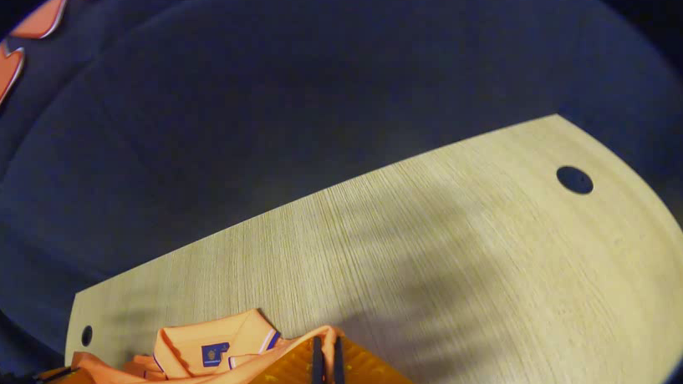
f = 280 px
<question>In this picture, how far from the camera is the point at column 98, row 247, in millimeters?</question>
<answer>292</answer>
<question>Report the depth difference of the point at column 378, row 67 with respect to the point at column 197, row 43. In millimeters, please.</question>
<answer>61</answer>
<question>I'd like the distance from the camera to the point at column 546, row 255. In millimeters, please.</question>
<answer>188</answer>
